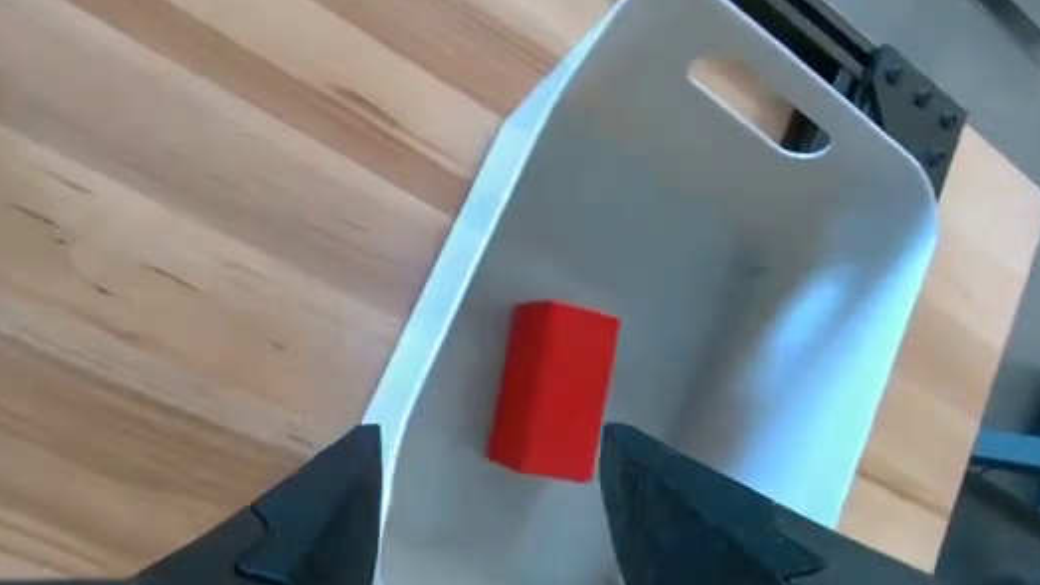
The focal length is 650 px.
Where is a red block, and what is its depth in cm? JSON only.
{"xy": [559, 351], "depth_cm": 22.7}
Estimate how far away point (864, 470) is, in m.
0.32
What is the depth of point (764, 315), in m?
0.27
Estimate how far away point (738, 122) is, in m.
0.23
